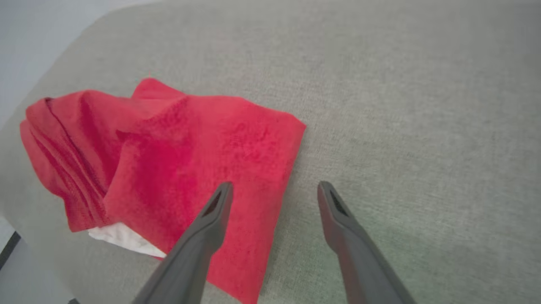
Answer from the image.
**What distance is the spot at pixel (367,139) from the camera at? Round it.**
7 inches

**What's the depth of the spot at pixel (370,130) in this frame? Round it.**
7 inches

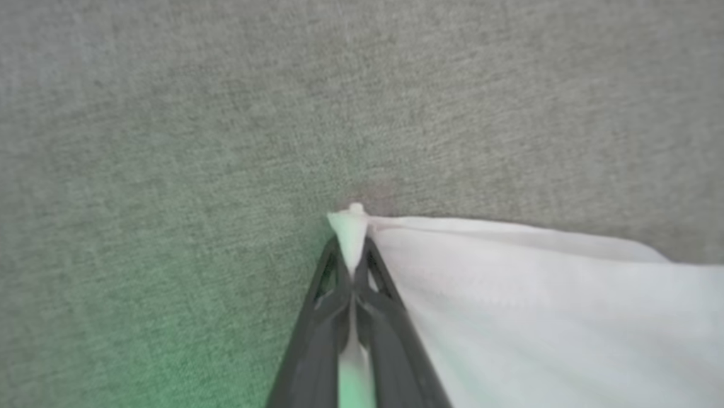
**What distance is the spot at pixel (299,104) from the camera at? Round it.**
4 inches

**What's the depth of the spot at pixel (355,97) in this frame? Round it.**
4 inches

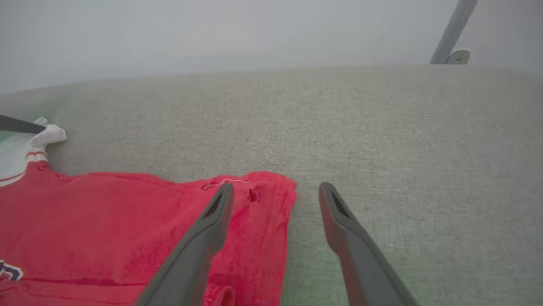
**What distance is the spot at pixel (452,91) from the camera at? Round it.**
9 inches

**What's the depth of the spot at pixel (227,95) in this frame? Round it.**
10 inches

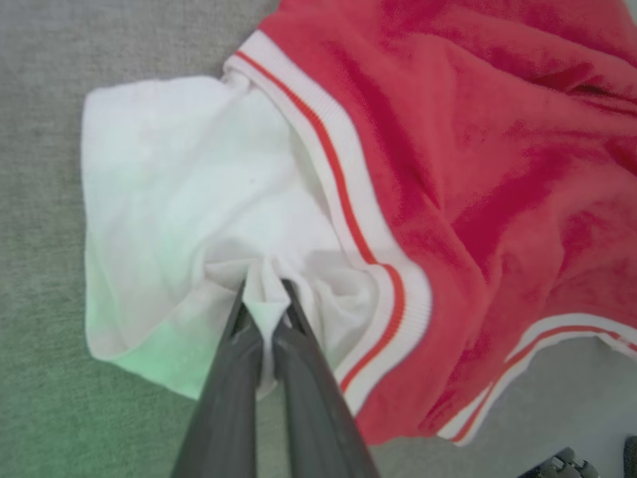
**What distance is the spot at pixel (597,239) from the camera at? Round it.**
8 inches

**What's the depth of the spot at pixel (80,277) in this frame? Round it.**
4 inches

